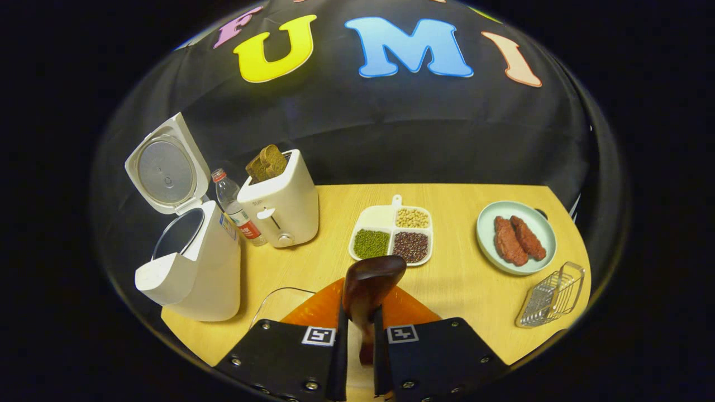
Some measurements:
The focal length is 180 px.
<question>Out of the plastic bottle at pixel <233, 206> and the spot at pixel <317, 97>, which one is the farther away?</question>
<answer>The spot at pixel <317, 97> is the more distant one.</answer>
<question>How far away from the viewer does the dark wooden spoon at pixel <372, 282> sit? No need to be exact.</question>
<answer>It's 7 centimeters away.</answer>
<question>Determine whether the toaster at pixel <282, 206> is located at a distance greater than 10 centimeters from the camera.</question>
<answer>yes</answer>
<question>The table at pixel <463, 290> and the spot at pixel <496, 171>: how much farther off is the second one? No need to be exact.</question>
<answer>24 centimeters, approximately.</answer>
